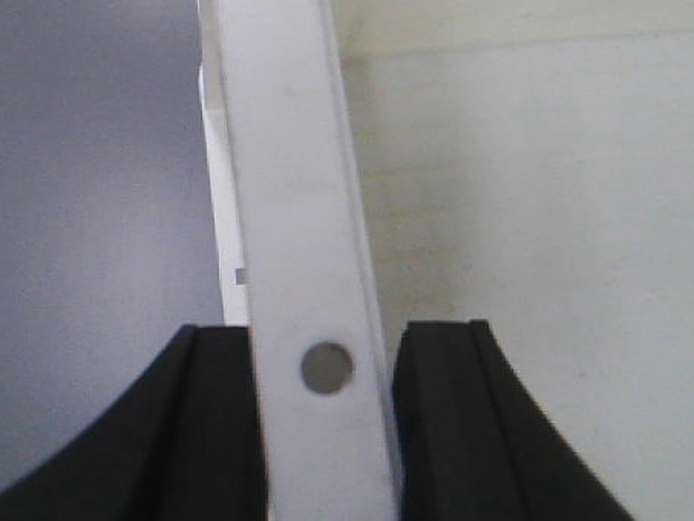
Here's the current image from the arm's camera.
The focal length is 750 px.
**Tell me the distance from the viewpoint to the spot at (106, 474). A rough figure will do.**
It's 78 millimeters away.

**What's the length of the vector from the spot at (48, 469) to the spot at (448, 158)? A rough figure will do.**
444 millimeters

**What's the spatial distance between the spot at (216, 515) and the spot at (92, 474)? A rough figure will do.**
They're about 13 millimeters apart.

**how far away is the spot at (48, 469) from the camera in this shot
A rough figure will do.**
The camera is 80 millimeters from the spot at (48, 469).

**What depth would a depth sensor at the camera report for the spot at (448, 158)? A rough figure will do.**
Somewhere near 504 millimeters.

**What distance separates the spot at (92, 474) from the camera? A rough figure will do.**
Around 78 millimeters.

